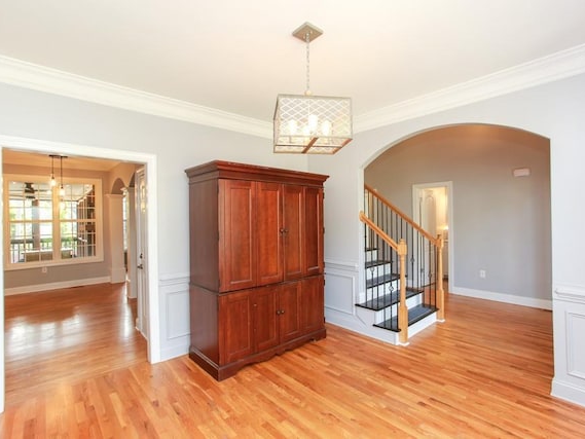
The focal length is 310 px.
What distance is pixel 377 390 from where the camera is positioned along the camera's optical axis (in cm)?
270

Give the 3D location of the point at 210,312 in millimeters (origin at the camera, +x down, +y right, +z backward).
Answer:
(923, -822, -3089)

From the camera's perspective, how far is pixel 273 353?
10.9 ft

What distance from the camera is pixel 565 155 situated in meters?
2.53

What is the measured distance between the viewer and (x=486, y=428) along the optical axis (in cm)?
219

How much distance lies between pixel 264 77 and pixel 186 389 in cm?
291

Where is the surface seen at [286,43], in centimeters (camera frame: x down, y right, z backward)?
(-130, -5, -229)

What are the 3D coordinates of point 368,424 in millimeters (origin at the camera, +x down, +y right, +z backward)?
(1499, 557, -2267)

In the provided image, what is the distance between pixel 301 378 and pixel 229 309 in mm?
936

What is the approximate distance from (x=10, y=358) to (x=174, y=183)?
8.64 feet

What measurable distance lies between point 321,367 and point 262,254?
1285mm

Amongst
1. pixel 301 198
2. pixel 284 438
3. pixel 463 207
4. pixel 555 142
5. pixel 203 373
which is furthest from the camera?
pixel 463 207

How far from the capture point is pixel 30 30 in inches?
82.9

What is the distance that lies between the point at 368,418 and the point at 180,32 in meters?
3.11

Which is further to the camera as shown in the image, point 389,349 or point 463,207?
point 463,207

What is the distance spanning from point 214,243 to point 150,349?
1.37m

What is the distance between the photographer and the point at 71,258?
713 cm

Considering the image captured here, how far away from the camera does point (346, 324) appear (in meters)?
4.16

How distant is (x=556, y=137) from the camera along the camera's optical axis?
2.58 meters

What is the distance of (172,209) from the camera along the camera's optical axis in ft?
11.2

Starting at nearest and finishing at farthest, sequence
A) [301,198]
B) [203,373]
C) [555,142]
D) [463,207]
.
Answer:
[555,142], [203,373], [301,198], [463,207]

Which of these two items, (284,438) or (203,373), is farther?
(203,373)

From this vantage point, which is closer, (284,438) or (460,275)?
(284,438)
